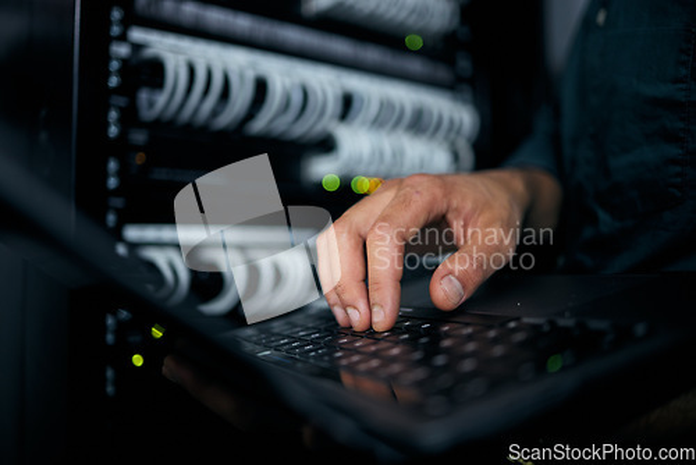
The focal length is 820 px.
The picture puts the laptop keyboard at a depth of 48.0 centimetres.
